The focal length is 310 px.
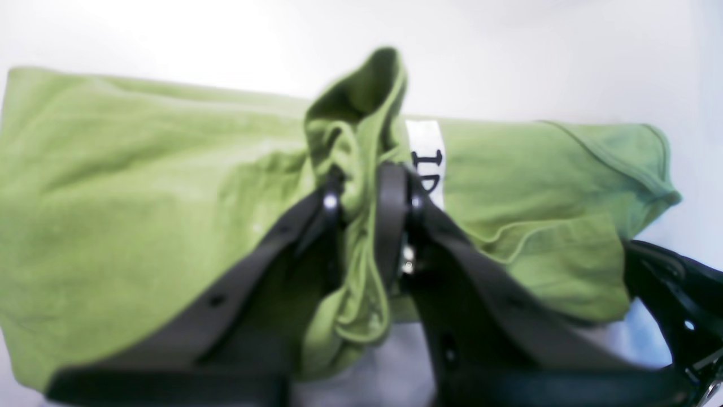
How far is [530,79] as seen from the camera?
218 millimetres

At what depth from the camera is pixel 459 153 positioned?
18.7 cm

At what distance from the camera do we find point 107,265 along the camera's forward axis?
5.32 inches

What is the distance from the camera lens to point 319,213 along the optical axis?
0.096 metres

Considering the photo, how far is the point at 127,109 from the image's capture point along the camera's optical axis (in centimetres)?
13.9

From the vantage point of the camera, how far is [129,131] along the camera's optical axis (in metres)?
0.139

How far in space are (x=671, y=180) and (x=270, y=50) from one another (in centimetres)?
33.5

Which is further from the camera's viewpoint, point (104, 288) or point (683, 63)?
point (683, 63)

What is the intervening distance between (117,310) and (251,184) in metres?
0.080

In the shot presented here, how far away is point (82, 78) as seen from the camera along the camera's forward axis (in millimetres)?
142

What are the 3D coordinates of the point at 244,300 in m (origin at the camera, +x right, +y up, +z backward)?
(-0.025, -0.019, -0.062)

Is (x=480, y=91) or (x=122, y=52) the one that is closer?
(x=122, y=52)

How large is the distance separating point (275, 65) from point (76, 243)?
0.128 meters

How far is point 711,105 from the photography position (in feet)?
0.881

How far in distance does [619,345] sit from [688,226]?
0.128m

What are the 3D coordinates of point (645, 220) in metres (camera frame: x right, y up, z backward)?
(0.221, -0.011, -0.241)

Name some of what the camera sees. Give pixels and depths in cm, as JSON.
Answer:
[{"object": "white tag", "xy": [426, 150], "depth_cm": 17.9}]
